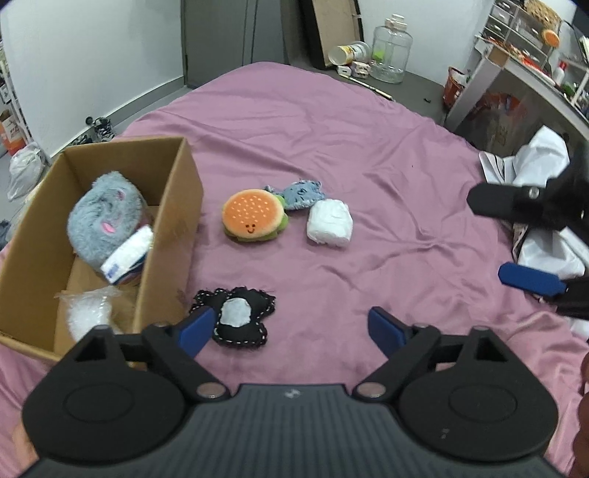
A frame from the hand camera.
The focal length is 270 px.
Q1. width of the plush hamburger seen at <254, 214>? [cm]
A1. 6.0 cm.

Q2. Planning a pinch grasp: is the white tissue pack seen at <330, 224> narrower than the 8.8 cm finger gap?
A2. Yes.

Q3. From the camera's point of view, is the grey furry plush seen at <111, 211> or the white tissue pack seen at <330, 224> farther away?
A3. The white tissue pack.

Q4. Say the depth of the plush hamburger seen at <254, 214>. [cm]
A4. 25.4 cm.

